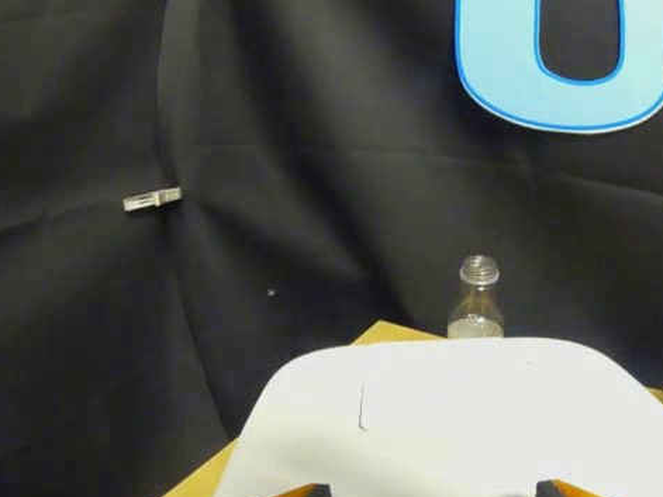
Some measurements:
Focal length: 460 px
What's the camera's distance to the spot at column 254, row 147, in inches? 28.4 in
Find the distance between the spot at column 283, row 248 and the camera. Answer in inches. 29.6 in
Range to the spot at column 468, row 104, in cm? 52.7 cm
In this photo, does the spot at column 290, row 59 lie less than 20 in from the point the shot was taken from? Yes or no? No
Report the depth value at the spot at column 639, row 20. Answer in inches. 14.8 in
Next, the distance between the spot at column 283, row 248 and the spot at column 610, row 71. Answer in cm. 57.0 cm
